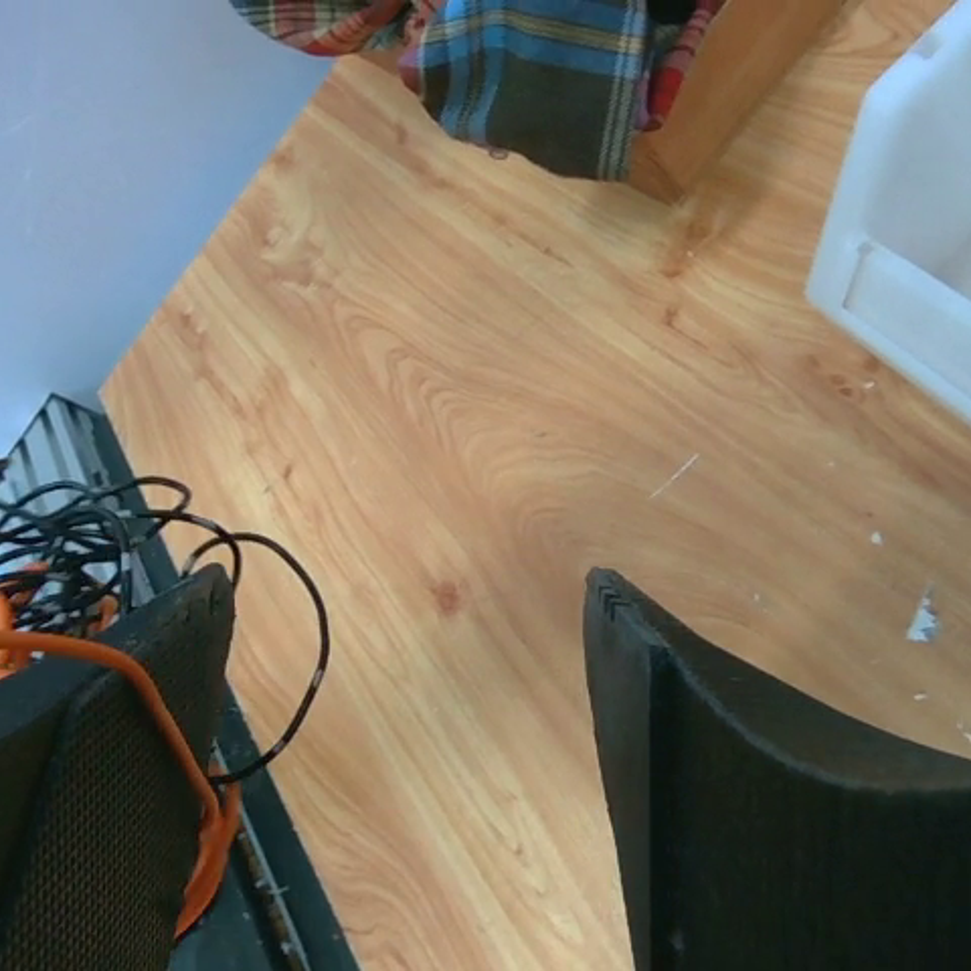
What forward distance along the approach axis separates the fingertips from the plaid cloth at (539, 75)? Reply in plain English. About 20.7 cm, forward only.
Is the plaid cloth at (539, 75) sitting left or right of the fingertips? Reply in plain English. I'd say right.
